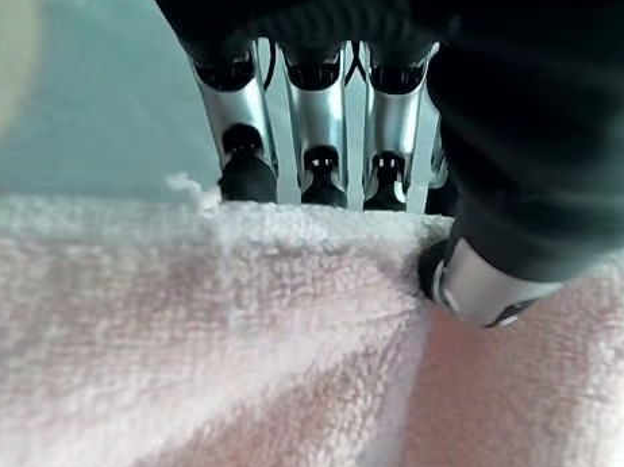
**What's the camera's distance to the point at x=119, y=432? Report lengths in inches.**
The point at x=119, y=432 sits about 4.1 inches away.

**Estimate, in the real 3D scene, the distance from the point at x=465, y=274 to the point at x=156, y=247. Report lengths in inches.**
Around 3.3 inches, point to point.

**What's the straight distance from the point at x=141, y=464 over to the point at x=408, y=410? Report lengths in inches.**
Roughly 2.6 inches in a straight line.

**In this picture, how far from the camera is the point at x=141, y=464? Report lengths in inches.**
Estimated at 4.1 inches.

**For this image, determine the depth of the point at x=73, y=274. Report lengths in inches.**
I'd estimate 4.7 inches.

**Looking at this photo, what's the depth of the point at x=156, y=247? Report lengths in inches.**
The point at x=156, y=247 sits about 4.8 inches away.

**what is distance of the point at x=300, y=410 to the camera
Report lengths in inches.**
4.4 inches, roughly.

